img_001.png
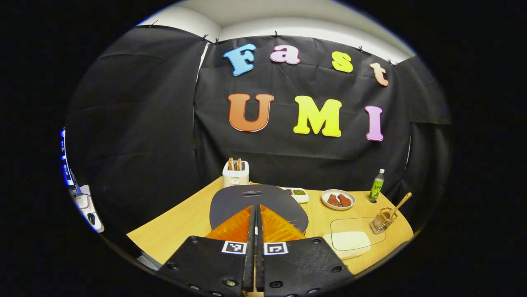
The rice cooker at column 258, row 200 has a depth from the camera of 11.7 inches.
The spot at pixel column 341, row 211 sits 18.9 inches from the camera.
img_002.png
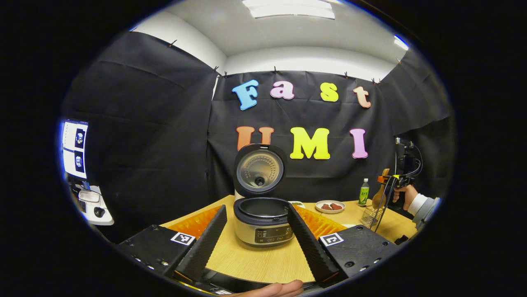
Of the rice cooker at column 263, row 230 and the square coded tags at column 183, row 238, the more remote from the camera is the rice cooker.
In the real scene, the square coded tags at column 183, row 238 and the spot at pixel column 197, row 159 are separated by 42.0 inches, point to point.
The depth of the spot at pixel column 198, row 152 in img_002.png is 39.9 inches.
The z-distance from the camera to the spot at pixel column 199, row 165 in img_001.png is 37.8 inches.
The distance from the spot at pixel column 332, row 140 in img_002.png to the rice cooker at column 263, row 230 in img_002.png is 39.0 inches.
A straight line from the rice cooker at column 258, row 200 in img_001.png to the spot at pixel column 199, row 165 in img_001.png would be 32.5 inches long.
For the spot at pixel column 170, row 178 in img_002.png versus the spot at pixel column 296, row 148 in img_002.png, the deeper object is the spot at pixel column 296, row 148 in img_002.png.
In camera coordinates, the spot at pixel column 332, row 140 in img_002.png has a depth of 39.9 inches.
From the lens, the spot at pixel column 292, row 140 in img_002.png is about 42.5 inches away.
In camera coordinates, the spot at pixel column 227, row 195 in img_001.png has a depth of 12.2 inches.
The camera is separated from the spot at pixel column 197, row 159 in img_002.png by 39.6 inches.
